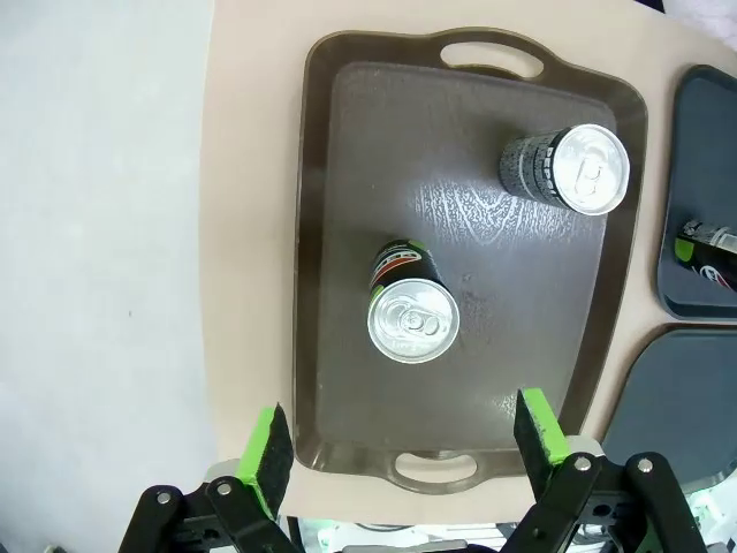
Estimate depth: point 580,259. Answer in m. Approximately 0.340 m
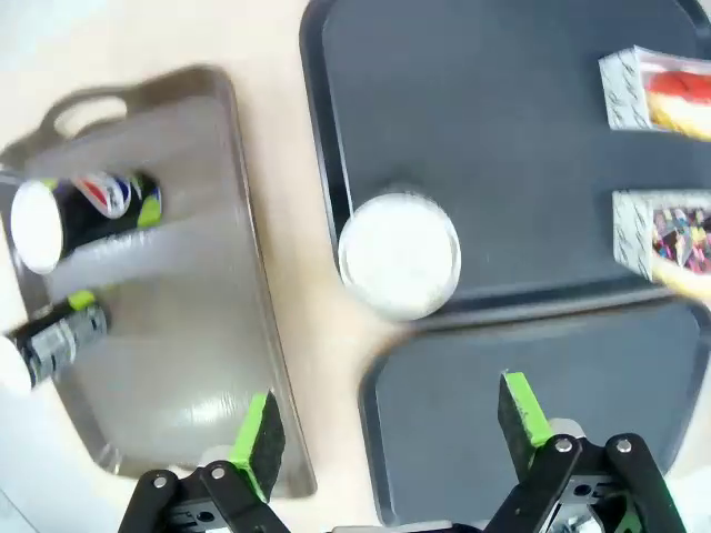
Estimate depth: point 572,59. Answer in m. Approximately 0.229 m
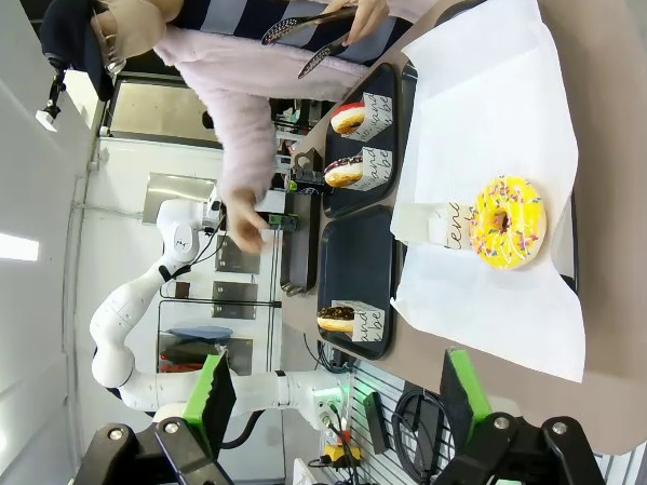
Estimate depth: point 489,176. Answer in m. Approximately 0.397 m
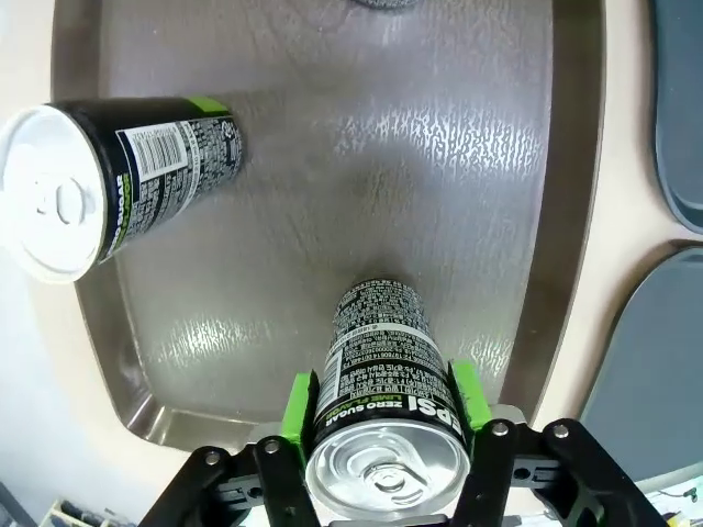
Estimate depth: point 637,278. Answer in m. Approximately 0.216 m
